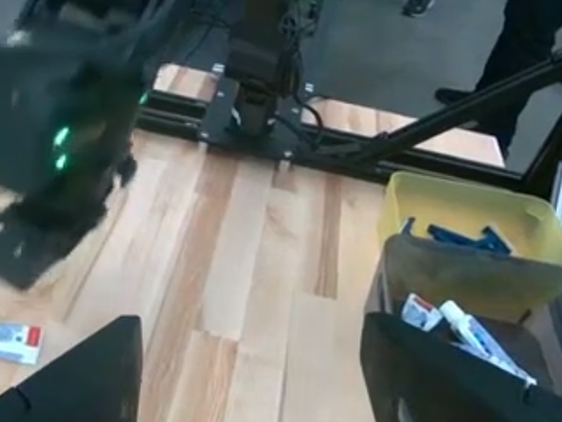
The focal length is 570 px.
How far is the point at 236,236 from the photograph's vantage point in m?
0.628

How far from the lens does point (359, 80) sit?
2778 mm

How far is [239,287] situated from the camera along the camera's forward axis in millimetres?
573

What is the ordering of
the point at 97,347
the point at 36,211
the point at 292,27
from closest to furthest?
the point at 97,347
the point at 36,211
the point at 292,27

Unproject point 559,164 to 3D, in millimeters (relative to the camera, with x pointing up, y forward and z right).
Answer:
(54, 710, 321)

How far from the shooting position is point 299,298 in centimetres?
58.0

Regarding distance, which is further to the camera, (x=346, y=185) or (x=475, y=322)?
(x=346, y=185)

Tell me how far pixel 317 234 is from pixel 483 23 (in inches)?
135.88

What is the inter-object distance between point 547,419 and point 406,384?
0.025m

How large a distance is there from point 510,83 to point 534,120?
199.2cm

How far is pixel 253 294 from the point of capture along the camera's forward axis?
0.569 meters

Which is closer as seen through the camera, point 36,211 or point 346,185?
point 36,211

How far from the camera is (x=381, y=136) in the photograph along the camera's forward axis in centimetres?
73.8

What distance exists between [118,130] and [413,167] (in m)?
0.506

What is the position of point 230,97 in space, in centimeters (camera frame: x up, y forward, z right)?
(15.6, 78.7, -7.1)

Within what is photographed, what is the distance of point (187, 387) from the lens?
0.474 metres

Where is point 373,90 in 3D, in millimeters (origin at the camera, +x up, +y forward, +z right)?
(555, 2727, 415)

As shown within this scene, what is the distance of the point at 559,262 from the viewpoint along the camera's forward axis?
24.59 inches

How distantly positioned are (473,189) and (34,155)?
53.5cm

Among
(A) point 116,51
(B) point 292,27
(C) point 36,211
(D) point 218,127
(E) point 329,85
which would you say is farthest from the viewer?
(E) point 329,85

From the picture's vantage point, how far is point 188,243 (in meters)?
0.602

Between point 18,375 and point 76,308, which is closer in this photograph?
point 18,375

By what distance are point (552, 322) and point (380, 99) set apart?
7.132 ft
